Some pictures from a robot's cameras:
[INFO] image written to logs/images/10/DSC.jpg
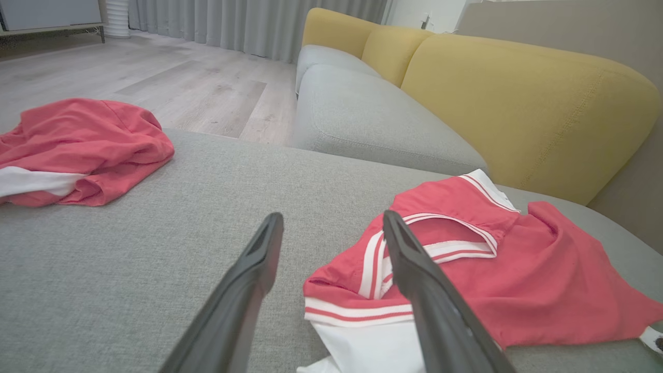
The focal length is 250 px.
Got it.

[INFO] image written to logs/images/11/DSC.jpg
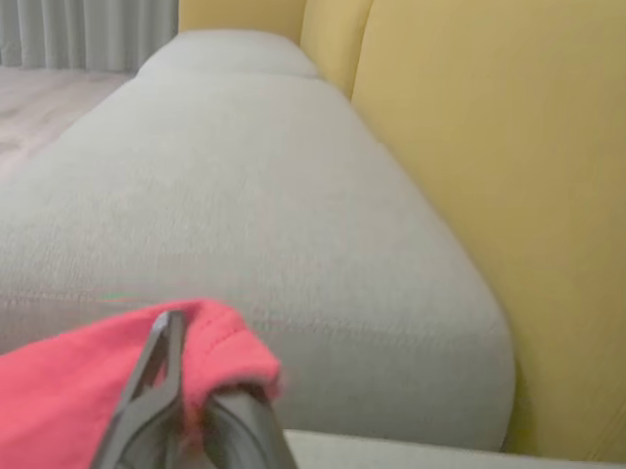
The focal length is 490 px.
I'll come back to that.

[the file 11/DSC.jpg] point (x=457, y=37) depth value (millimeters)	760
